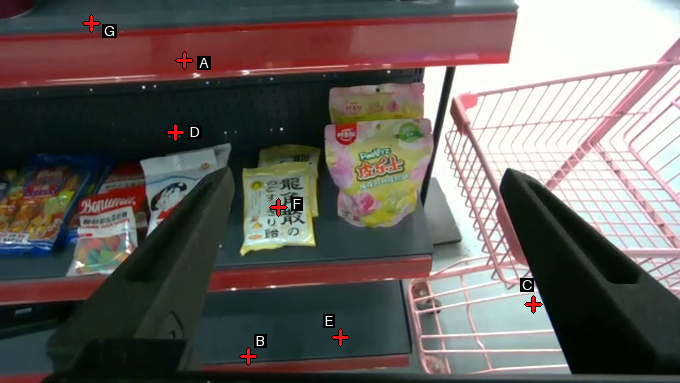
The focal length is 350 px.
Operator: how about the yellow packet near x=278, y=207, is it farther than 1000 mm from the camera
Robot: Nope.
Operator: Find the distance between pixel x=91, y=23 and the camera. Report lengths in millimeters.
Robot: The distance between the lens and pixel x=91, y=23 is 276 mm.
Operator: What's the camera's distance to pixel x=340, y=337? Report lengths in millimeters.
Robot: Pixel x=340, y=337 appears at a camera distance of 915 mm.
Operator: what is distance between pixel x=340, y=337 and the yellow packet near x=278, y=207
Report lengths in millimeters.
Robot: The segment joining pixel x=340, y=337 and the yellow packet near x=278, y=207 has a length of 462 mm.
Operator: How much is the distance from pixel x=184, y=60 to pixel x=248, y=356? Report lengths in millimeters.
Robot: Pixel x=184, y=60 and pixel x=248, y=356 are 809 mm apart.
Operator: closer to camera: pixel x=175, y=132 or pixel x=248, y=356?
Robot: Of pixel x=175, y=132 and pixel x=248, y=356, the camera is closer to pixel x=175, y=132.
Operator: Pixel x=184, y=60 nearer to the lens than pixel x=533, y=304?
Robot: Yep.
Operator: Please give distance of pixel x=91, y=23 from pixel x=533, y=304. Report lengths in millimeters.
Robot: As the crow flies, pixel x=91, y=23 to pixel x=533, y=304 is 1278 mm.
